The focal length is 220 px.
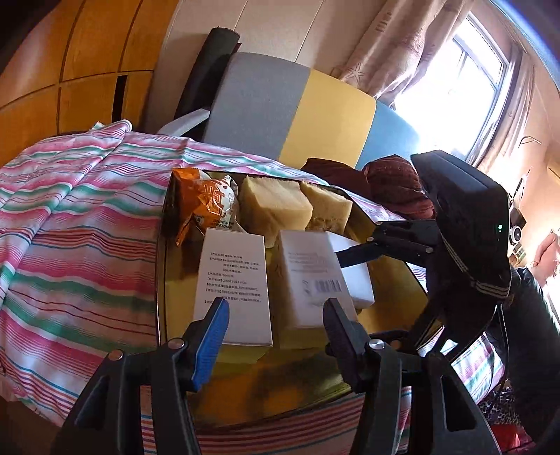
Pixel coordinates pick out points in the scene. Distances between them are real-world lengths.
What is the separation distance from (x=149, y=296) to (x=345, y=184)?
585mm

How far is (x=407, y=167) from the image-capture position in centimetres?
57.0

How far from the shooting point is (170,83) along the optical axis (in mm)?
903

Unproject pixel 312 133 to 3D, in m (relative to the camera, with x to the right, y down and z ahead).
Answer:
(0.175, -0.523, 0.904)

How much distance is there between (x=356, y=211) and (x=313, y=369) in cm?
24.8

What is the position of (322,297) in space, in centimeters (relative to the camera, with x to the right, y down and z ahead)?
(3.5, 3.9, 15.4)

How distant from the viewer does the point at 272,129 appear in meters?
0.890

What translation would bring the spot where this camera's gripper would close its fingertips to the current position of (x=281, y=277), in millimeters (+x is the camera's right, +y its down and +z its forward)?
(5, -9, 38)

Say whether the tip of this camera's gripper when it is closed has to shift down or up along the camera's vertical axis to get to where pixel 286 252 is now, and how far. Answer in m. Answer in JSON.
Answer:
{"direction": "up", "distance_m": 0.028}

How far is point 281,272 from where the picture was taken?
168 mm

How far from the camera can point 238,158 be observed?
1.414 ft

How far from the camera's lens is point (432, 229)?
0.160m

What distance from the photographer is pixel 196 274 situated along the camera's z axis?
203 millimetres

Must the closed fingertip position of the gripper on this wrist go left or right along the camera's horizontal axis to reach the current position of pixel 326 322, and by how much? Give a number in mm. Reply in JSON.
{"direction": "right", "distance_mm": 29}

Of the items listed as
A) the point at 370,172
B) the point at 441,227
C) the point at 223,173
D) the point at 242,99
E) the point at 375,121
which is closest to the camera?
the point at 441,227

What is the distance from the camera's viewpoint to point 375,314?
23.2 centimetres

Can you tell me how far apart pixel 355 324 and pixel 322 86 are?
107.9cm

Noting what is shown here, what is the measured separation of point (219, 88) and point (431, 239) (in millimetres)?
1024

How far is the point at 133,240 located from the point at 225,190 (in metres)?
0.119

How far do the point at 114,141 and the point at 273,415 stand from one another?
56.3 centimetres

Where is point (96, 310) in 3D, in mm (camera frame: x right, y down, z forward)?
(-154, 57, 132)

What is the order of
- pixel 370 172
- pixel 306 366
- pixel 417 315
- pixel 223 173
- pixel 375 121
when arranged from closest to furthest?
pixel 306 366 < pixel 417 315 < pixel 223 173 < pixel 370 172 < pixel 375 121

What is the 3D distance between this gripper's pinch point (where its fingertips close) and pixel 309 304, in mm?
32

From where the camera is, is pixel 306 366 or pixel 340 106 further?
pixel 340 106

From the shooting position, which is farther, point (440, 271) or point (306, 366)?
point (306, 366)

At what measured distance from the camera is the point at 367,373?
2.54 inches

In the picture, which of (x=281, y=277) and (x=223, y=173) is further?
(x=223, y=173)
